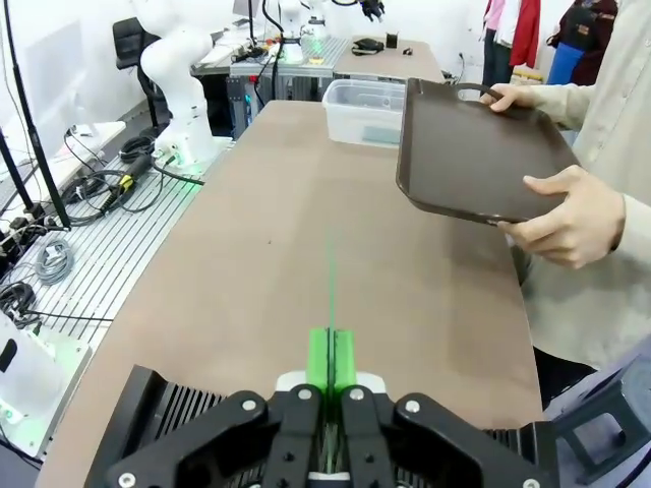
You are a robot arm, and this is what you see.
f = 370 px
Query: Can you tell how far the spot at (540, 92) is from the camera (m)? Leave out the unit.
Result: 0.575
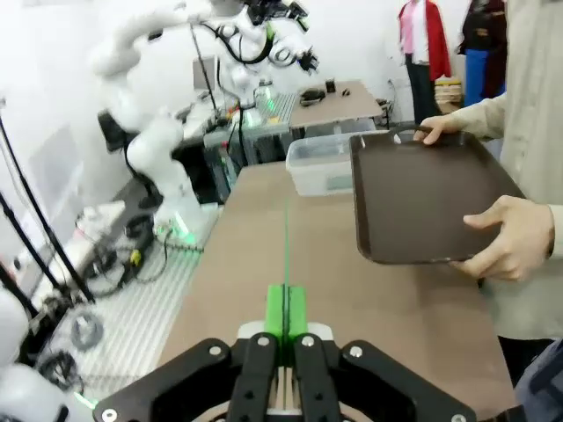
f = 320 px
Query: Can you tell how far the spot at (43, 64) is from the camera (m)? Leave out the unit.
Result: 2.163
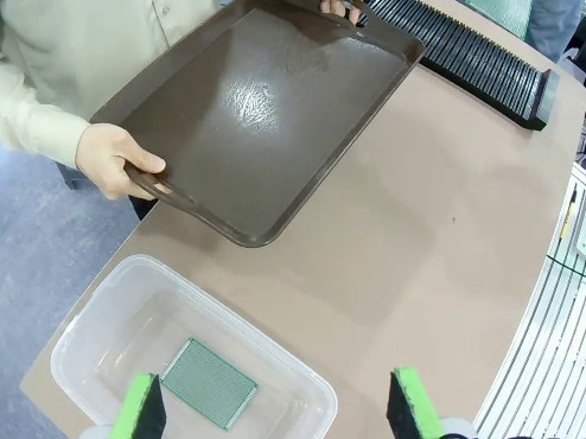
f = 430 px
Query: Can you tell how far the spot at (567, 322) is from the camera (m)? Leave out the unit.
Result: 0.762
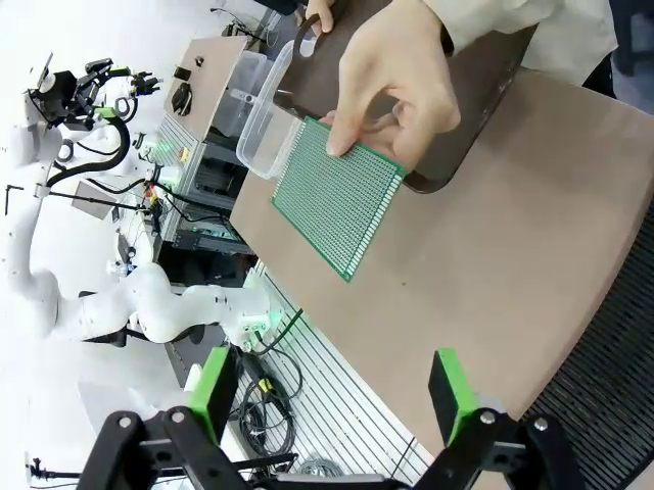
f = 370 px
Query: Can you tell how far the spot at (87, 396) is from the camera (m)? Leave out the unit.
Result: 1.025
